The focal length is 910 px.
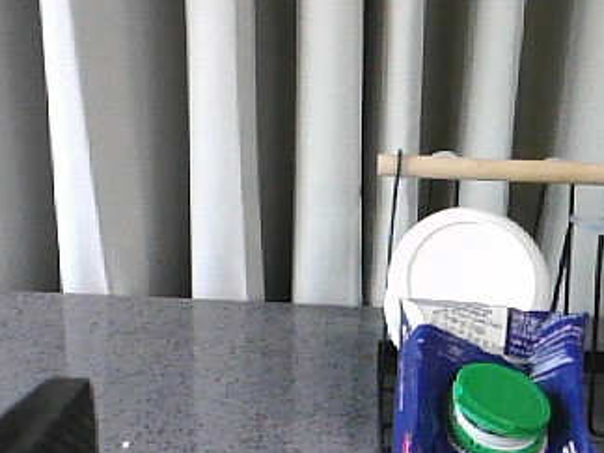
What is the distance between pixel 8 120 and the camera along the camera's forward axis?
29.40 inches

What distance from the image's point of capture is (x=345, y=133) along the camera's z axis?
674 mm

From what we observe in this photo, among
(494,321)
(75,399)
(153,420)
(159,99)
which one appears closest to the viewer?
(75,399)

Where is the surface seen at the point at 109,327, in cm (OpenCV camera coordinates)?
(-14.6, 7.6, 71.7)

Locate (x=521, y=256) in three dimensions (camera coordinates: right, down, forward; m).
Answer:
(0.115, 0.016, 0.475)

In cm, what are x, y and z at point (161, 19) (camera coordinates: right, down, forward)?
(-10.7, -15.8, 70.5)

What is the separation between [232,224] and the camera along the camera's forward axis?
2.392ft

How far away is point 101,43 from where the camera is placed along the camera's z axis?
2.258 ft

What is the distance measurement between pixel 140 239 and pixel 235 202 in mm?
91

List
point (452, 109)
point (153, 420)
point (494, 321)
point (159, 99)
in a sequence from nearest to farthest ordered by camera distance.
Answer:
point (494, 321) → point (153, 420) → point (452, 109) → point (159, 99)

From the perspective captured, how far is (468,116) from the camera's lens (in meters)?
0.642

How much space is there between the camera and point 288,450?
0.571 m

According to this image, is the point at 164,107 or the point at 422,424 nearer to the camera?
the point at 422,424

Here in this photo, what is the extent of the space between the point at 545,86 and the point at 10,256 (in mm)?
454

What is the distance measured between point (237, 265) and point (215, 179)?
0.074m

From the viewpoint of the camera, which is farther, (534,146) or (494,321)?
(534,146)

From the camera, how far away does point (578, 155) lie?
0.645 meters

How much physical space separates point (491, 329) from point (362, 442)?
0.953ft

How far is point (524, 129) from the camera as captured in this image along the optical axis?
66.4cm

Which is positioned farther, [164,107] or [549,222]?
[164,107]

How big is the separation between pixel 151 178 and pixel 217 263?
8.6cm

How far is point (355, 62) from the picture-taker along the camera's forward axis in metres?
0.649

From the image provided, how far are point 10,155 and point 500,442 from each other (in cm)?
58.4
